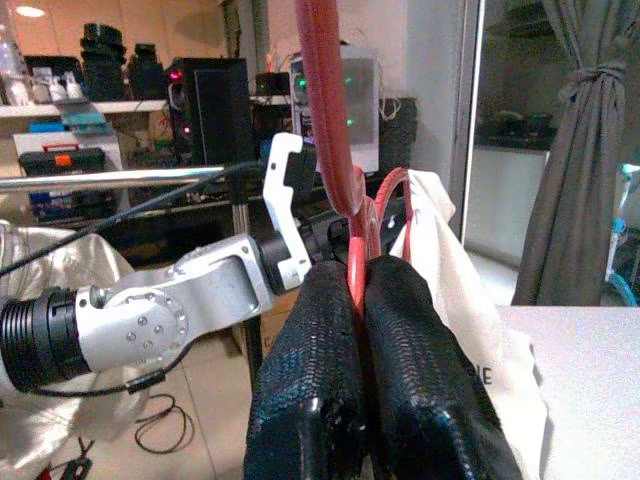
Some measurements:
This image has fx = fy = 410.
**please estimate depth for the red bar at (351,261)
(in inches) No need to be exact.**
3 in

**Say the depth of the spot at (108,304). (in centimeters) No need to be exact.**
25 cm

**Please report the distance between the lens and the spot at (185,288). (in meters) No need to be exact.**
0.26 m

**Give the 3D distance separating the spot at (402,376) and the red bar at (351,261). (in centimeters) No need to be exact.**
3 cm

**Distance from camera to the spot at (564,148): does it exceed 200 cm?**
no

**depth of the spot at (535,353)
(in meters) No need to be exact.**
0.44 m

